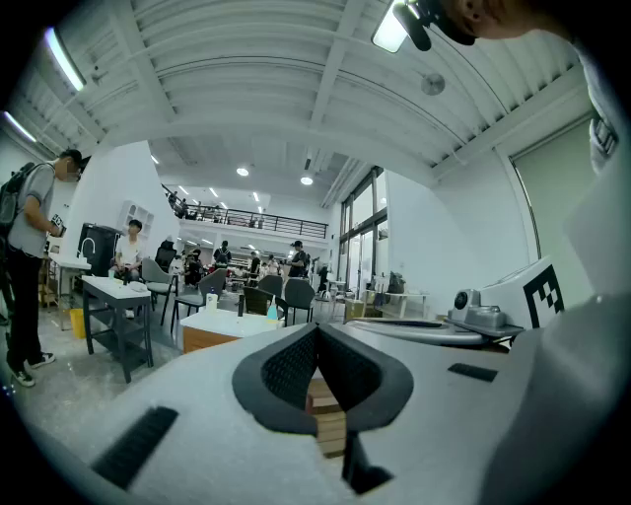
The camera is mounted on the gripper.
Straight-line distance, the point at <385, 234> to the point at <305, 284> (m)? Answer: 2.67 meters
Tell me if the point at <305, 284> is farther away than the point at <294, 228>. Answer: No
Do you think the point at <356, 118> or the point at <202, 158> is closer to the camera? Answer: The point at <356, 118>
What is the depth separation between the point at <354, 152> and the point at <385, 234>, the farther of the two (m)? Answer: 2.04 meters
